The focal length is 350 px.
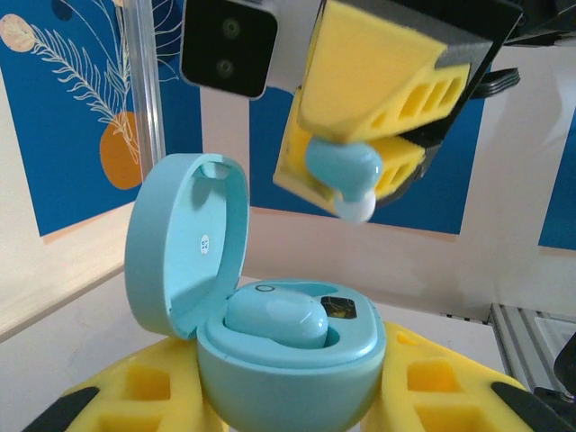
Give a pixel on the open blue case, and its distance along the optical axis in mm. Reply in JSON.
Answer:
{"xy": [288, 369], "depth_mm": 58}

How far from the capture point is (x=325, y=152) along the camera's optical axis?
89 mm

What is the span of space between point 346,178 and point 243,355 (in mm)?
50

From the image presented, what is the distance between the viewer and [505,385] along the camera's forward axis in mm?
61

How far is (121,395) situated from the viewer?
0.06 metres

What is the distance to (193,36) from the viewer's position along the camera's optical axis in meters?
0.16

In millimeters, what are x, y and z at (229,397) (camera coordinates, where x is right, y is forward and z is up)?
(-10, 62, -32)

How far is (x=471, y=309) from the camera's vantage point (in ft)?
2.20

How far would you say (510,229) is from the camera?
23.85 inches

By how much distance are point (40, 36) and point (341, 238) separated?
0.61 m

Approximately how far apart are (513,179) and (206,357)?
2.139 feet

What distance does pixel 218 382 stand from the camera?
63mm

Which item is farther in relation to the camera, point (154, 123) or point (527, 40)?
point (154, 123)

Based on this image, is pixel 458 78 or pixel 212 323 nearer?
pixel 212 323

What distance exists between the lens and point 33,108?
54.9 cm

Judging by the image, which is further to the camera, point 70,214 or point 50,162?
point 70,214

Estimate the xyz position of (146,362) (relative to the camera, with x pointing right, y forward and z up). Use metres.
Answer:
(-0.028, 0.069, -0.029)

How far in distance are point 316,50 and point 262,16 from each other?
77 mm
